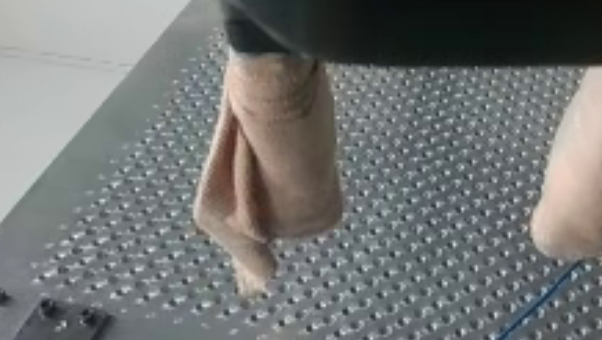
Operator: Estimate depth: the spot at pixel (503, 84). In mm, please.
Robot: Roughly 785 mm
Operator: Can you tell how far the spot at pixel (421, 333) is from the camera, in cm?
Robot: Roughly 57.6 cm
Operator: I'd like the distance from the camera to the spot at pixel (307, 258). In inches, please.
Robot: Roughly 25.1 in
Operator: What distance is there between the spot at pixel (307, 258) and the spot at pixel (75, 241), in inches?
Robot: Roughly 7.0 in
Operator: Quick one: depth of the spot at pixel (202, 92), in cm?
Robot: Roughly 80.4 cm
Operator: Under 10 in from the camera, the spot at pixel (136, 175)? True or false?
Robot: False
